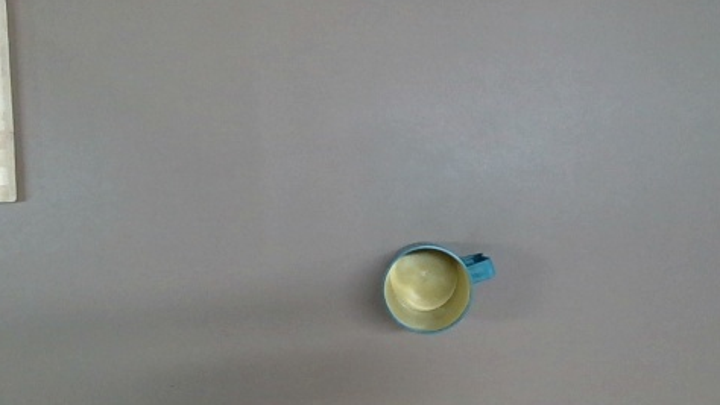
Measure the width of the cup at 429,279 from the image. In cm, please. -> 9.1 centimetres
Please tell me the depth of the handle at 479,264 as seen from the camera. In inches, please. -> 23.5 inches
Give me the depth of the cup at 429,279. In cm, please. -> 61.2 centimetres
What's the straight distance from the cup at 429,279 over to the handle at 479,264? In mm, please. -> 55 millimetres
